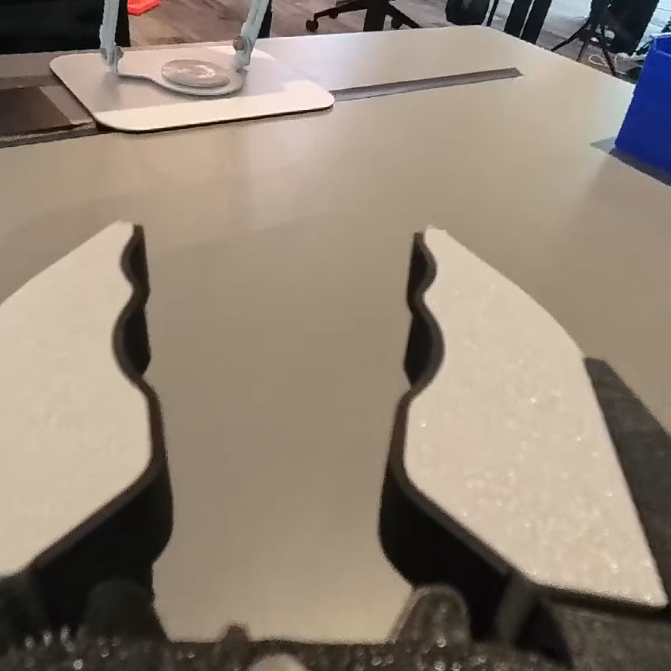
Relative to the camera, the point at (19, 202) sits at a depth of 34.5 centimeters.
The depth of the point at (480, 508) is 7.3 centimeters.
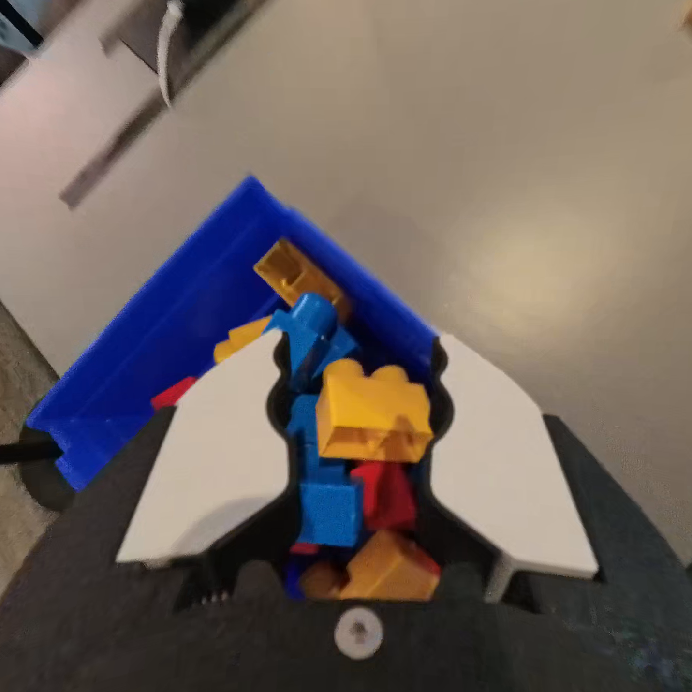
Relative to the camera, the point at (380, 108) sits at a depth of 35.5 centimeters.
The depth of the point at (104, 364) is 26.4 centimeters.
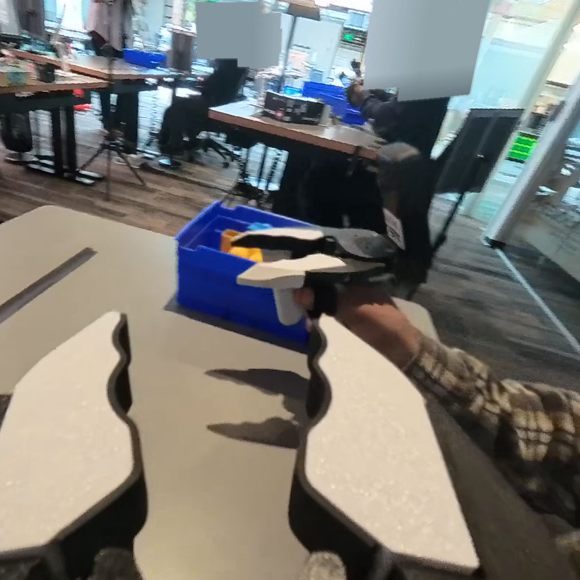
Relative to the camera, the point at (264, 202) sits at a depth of 353.2 centimeters.
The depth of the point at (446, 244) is 400.3 centimeters.
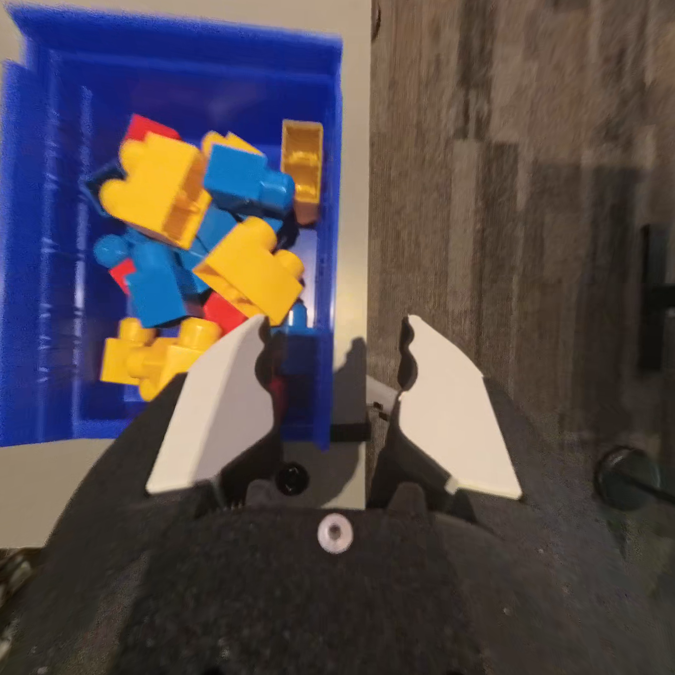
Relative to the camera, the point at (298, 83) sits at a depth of 21.6 centimeters.
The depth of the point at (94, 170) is 23.4 centimeters.
